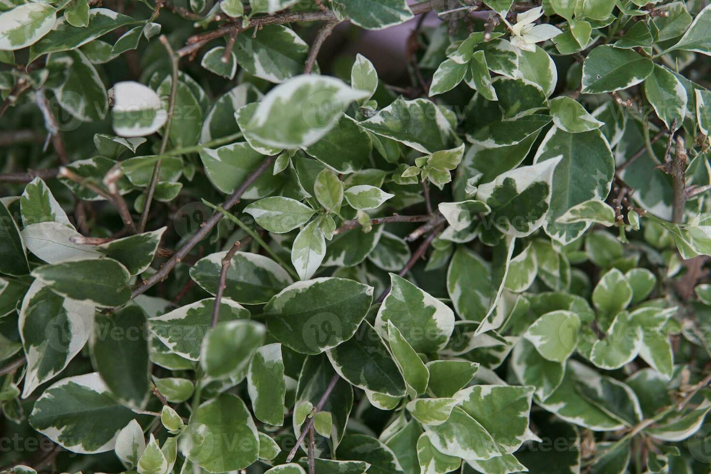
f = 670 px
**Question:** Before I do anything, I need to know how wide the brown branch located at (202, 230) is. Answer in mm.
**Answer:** 5 mm

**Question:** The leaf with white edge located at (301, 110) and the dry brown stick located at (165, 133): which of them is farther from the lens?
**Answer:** the dry brown stick

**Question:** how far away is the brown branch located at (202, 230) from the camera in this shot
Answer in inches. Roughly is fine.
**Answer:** 15 in

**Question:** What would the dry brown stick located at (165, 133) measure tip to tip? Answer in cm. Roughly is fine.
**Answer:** 11 cm

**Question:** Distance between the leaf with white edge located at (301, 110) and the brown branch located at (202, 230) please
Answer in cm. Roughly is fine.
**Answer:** 14 cm

